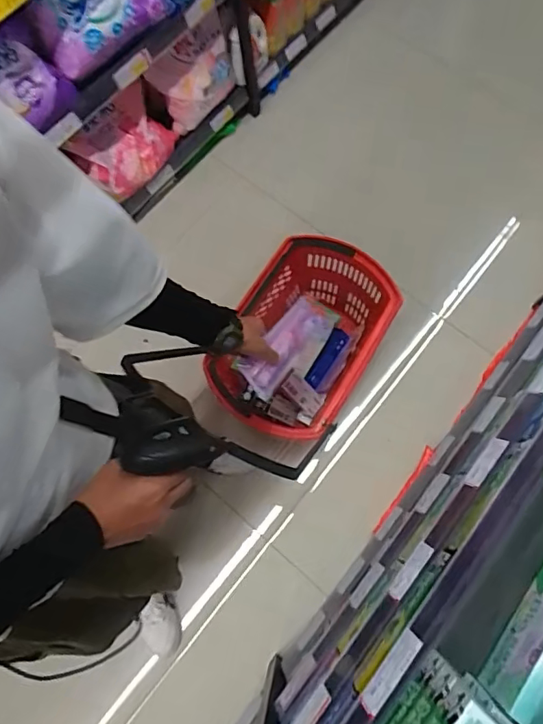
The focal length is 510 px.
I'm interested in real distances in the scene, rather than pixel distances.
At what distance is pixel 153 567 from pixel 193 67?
4.175ft

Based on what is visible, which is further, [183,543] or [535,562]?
[183,543]

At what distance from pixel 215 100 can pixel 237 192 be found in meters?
0.319

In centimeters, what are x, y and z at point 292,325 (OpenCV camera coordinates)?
(3.7, -6.5, 86.7)

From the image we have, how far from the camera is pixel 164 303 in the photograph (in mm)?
635

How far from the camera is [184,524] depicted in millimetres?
1357

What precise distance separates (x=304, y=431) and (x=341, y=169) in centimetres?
129.2

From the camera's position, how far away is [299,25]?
1.534 meters

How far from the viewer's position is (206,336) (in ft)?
2.268

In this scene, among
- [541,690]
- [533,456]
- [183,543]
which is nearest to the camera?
[541,690]

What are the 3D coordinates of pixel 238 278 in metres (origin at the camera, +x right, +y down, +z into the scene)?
(-0.127, -0.332, 1.979)

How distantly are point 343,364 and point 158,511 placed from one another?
0.855 metres

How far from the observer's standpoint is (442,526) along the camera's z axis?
2.740 feet

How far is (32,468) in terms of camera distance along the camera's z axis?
1.444ft

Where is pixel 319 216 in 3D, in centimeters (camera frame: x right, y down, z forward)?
(20.5, -61.7, 210.4)

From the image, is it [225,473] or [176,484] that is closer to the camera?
[176,484]

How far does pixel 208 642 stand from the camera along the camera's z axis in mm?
1439

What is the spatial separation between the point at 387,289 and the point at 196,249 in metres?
0.947

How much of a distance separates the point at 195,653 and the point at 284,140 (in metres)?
1.566

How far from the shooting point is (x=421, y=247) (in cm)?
214.3

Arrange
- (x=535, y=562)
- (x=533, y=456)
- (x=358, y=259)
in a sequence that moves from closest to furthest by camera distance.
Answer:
(x=535, y=562), (x=533, y=456), (x=358, y=259)

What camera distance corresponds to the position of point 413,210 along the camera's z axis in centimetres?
207.7

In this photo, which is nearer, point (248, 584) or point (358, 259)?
point (358, 259)
